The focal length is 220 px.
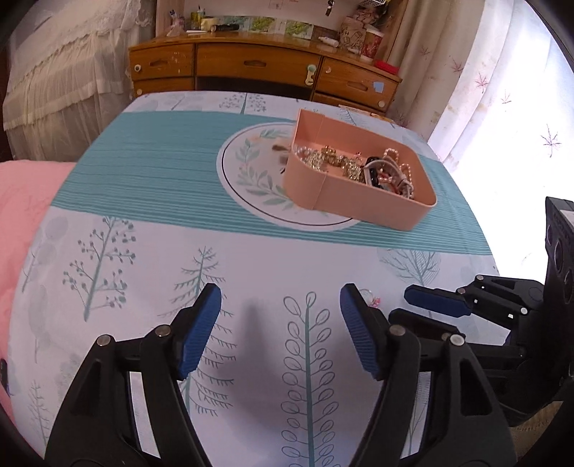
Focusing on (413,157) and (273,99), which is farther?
(273,99)

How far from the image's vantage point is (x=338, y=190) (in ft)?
0.641

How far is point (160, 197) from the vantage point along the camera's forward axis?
199 millimetres

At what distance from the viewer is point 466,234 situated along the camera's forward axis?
251mm

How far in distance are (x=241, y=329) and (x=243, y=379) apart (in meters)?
0.037

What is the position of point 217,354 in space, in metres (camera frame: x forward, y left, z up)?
(0.129, 0.044, -0.089)

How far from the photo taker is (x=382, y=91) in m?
0.717

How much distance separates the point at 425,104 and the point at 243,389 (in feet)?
3.102

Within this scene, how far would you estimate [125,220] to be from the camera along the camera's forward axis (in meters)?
0.176

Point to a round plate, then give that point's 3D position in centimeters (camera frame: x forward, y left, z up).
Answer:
(251, 169), at (24.3, 3.3, 6.3)

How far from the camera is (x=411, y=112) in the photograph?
2.290 feet

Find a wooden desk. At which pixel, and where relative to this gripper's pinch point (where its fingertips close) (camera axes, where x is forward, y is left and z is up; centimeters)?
(266, 68), offset (56.2, 5.8, 63.5)

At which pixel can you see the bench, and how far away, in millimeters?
(144,252), 162 millimeters

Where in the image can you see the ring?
[371, 298]

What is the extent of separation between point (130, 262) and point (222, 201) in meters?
0.106

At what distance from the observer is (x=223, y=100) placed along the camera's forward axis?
1.139 ft

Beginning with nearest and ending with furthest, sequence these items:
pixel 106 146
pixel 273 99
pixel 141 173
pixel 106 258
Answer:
pixel 106 258, pixel 141 173, pixel 106 146, pixel 273 99

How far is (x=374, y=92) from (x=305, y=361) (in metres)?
0.943

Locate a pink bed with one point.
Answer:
[25,216]

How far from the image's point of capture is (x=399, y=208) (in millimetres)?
200

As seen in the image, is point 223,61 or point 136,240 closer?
point 136,240

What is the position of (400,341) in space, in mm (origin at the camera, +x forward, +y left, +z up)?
(64, -44, -43)

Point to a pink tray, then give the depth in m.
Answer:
[359, 201], 0.202 m
